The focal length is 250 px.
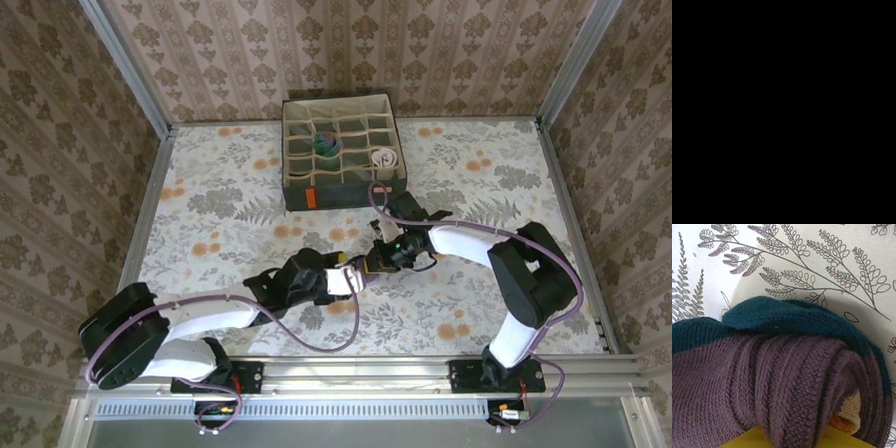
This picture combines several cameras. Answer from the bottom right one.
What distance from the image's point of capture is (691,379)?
0.10 metres

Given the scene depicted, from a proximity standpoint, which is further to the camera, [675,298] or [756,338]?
[675,298]

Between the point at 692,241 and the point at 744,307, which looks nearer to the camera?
the point at 744,307

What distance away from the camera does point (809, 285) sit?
0.351 feet

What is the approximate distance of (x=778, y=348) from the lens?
8.1cm

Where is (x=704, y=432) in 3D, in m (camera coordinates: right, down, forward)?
(-0.029, 0.036, 0.093)

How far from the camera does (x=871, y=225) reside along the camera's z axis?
0.09 meters

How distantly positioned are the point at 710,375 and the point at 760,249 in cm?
6.1

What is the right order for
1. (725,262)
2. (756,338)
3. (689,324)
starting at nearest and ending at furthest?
1. (756,338)
2. (689,324)
3. (725,262)

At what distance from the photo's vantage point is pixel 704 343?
4.23 inches

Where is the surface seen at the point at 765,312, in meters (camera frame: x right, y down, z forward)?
(-0.007, -0.009, 0.096)

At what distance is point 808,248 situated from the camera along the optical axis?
0.336ft

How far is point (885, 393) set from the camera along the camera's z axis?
9.4 cm

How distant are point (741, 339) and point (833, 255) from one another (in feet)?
0.16

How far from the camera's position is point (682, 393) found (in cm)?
10.1

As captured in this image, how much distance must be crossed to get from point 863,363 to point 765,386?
3.4 cm

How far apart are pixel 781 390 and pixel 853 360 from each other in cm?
2.6

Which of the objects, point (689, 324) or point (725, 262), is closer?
point (689, 324)

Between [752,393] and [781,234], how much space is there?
6.9 cm

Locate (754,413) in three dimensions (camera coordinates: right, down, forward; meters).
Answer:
(-0.009, 0.024, 0.079)

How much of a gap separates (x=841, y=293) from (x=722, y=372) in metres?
0.05

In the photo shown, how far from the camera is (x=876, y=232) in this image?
8.5 centimetres

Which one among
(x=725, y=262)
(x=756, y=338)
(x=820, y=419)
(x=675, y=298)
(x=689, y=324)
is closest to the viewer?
(x=820, y=419)
